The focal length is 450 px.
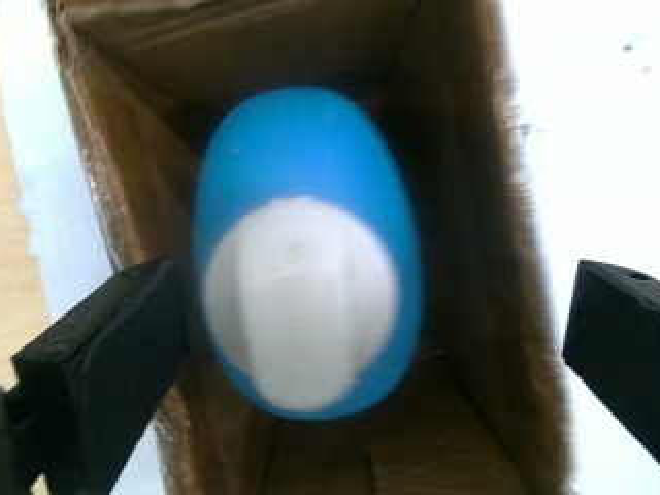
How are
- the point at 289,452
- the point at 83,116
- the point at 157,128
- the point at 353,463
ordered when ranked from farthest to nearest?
the point at 289,452 → the point at 353,463 → the point at 157,128 → the point at 83,116

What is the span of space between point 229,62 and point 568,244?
223mm

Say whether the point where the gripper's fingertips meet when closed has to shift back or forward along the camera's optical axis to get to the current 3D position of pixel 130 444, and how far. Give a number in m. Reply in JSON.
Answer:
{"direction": "back", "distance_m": 0.041}

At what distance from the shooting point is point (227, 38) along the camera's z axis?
0.12m

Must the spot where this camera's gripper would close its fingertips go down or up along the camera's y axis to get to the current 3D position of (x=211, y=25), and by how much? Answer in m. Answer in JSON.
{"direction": "up", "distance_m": 0.064}

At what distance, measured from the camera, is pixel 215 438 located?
0.434ft

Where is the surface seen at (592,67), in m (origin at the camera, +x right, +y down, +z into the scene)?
(0.156, -0.107, 0.263)

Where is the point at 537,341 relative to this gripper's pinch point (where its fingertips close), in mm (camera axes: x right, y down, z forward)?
(37, 15, -11)

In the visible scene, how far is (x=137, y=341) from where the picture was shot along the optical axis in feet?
0.24

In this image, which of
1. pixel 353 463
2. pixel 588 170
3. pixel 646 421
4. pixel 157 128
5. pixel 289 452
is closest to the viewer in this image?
pixel 646 421

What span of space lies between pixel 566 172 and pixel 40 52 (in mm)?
321

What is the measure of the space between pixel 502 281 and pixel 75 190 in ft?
0.82

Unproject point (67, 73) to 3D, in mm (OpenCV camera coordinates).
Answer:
(-59, -39, 99)

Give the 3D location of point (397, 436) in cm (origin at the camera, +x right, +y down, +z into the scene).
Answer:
(2.6, 7.3, 17.2)

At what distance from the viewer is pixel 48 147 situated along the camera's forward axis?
0.26m

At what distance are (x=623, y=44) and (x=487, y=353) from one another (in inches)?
9.07

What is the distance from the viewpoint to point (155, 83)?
144mm

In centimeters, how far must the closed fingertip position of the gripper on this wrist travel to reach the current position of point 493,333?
4.8

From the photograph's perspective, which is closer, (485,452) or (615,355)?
(615,355)

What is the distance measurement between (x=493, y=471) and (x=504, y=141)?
9.9 cm

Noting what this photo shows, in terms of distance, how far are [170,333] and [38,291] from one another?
0.25 m

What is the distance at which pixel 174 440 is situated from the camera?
0.363 feet

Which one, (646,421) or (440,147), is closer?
(646,421)

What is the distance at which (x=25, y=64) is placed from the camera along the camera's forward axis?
263 mm

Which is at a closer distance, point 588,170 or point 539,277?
point 539,277

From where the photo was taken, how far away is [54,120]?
263 millimetres

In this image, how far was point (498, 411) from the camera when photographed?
0.14 metres
